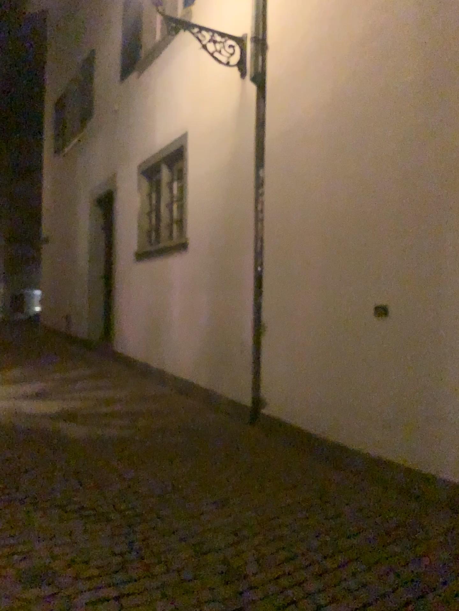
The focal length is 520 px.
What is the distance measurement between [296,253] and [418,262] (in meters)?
1.25

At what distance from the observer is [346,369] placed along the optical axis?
3.84 metres

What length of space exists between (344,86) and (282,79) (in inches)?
33.3

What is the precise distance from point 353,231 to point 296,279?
74 cm

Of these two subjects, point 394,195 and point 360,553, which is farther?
point 394,195

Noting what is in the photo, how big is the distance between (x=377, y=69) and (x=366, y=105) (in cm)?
25

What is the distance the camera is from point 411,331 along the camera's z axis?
3387 mm

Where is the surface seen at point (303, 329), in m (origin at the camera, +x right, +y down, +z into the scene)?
(0.62, 0.25, 4.29)

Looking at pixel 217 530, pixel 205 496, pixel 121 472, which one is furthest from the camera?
pixel 121 472

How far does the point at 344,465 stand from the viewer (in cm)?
387

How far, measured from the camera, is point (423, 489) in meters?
3.24

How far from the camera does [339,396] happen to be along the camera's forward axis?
3.89 meters

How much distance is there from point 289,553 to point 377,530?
0.61m

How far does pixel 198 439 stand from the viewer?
4.53 meters

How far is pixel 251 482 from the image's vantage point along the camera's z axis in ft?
12.0

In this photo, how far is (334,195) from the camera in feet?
13.2

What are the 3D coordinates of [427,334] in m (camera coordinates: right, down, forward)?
(1.27, 0.23, 3.29)

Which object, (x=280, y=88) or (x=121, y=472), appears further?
(x=280, y=88)

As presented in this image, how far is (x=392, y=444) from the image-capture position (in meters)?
3.47

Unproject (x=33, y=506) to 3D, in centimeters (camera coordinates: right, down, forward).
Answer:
(-118, 126, 312)

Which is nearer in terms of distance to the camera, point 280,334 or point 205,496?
point 205,496

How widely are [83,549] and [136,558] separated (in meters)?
0.29

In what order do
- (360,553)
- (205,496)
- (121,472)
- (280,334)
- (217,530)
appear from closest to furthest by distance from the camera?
(360,553)
(217,530)
(205,496)
(121,472)
(280,334)
